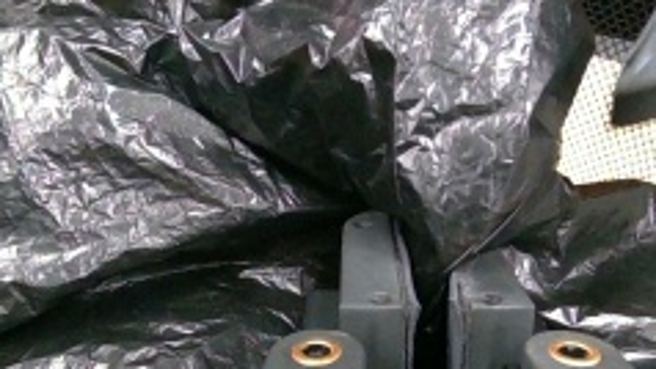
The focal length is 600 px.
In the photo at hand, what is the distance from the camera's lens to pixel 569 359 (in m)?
0.07

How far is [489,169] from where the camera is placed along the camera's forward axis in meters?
0.09

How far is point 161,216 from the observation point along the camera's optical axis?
121 millimetres

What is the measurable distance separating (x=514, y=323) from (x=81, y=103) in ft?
0.33

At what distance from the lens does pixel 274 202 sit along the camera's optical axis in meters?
0.12

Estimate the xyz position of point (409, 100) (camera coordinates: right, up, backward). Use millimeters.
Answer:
(13, 13, -96)

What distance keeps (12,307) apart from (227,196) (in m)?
0.04

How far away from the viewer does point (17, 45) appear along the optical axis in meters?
0.14

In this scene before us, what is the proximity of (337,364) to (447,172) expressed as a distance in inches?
1.55

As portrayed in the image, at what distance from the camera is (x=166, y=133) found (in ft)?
0.41

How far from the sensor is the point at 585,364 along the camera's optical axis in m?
0.07

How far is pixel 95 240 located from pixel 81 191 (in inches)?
0.46

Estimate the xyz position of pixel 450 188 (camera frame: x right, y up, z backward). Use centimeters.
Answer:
(1.9, -0.1, -9.4)

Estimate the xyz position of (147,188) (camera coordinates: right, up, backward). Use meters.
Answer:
(-0.036, -0.001, -0.123)

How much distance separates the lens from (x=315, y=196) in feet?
0.40

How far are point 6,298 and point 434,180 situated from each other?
8.2cm

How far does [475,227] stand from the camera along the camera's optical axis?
9.3 centimetres

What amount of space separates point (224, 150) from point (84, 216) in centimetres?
3.0
